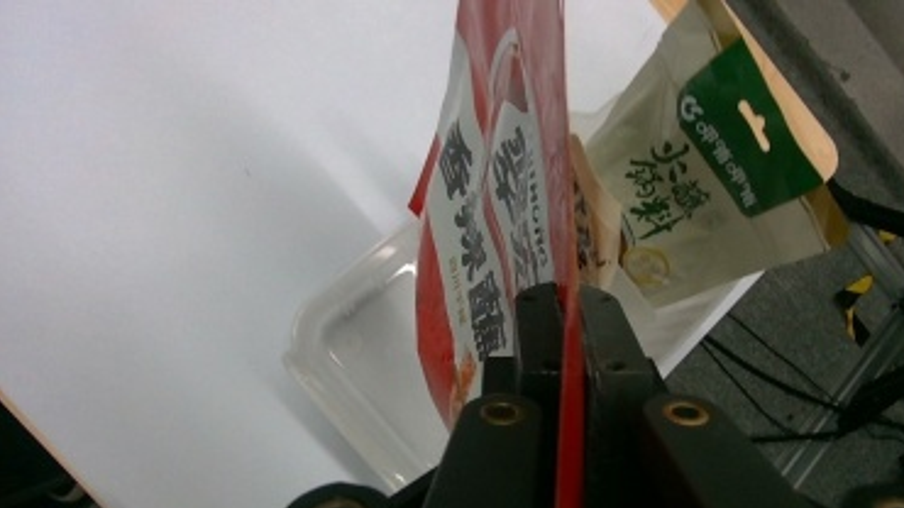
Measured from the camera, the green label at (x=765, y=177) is 242 millimetres away.
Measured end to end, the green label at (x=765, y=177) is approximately 70 millimetres.
